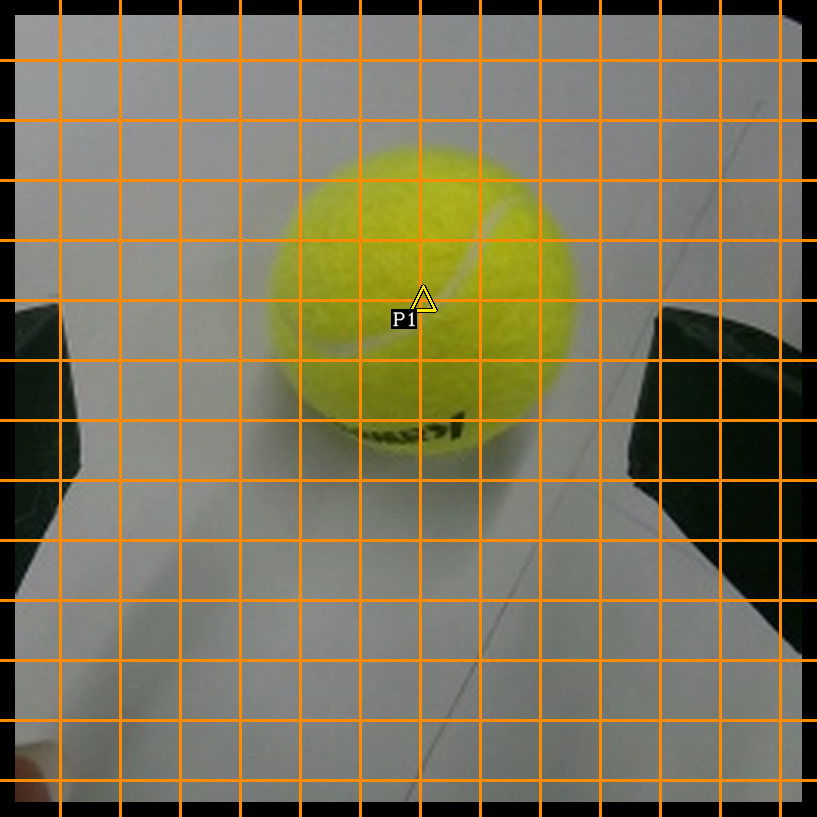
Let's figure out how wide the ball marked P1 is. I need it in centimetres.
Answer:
6.2 centimetres
